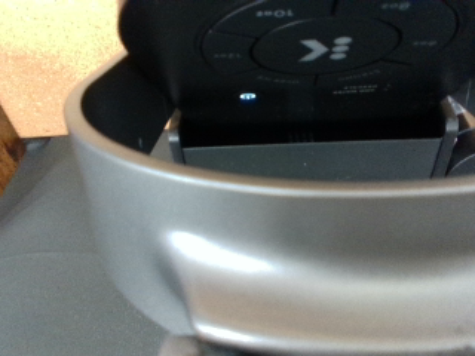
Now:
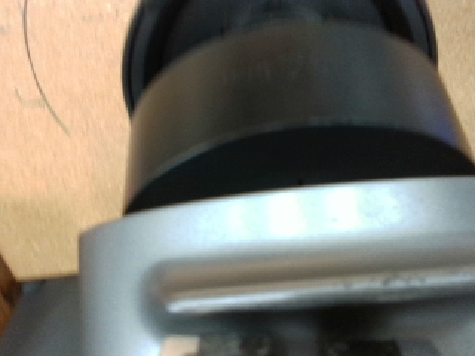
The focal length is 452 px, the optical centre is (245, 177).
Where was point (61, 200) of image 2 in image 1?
[63, 51]
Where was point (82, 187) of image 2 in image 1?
[84, 37]
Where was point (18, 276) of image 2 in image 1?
[22, 134]
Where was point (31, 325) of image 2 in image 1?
[36, 178]
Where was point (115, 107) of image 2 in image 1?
out of view
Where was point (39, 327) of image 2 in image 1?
[43, 180]
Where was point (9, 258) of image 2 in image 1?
[12, 113]
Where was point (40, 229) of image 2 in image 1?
[42, 82]
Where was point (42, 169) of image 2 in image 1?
[42, 13]
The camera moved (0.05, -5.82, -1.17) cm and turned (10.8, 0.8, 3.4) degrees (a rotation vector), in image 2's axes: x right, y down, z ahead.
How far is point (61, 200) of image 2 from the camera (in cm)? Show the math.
Same point in image 1: (63, 51)
Lens distortion: small
Without the rotation = (63, 51) rotated by (-10.8, -0.8, -3.4) degrees = (57, 150)
Shift in y = 150 - 200 = -50 px
Pixels from centre = 150 - 177 = -27 px
Depth = (focal length * move down - pixels from centre * move ahead) / shift = (452 * (-5.82) - (-27) * (-1.17)) / (-50) = (-2630.64 - 31.59) / (-50) = -2662.23 / (-50) = 53.2 cm
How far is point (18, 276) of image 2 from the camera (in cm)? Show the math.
Same point in image 1: (22, 134)
Lens distortion: small
Without the rotation = (22, 134) rotated by (-10.8, -0.8, -3.4) degrees = (14, 233)
Shift in y = 233 - 276 = -43 px
Pixels from centre = 233 - 177 = 56 px
Depth = (focal length * move down - pixels from centre * move ahead) / shift = (452 * (-5.82) - 56 * (-1.17)) / (-43) = (-2630.64 - (-65.52)) / (-43) = -2565.12 / (-43) = 59.7 cm
